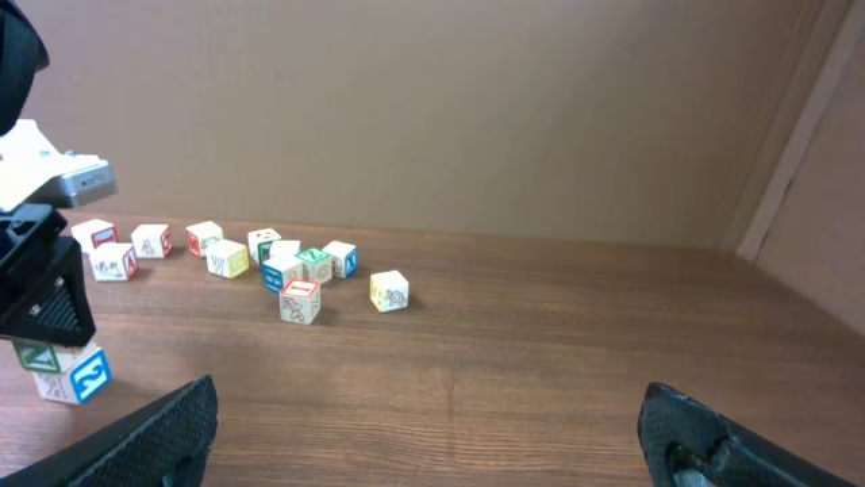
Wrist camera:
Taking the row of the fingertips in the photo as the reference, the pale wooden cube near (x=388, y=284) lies above it.
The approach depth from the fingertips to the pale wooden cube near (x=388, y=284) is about 311 mm.
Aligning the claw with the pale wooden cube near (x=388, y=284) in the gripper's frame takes 42 mm left and 150 mm down.
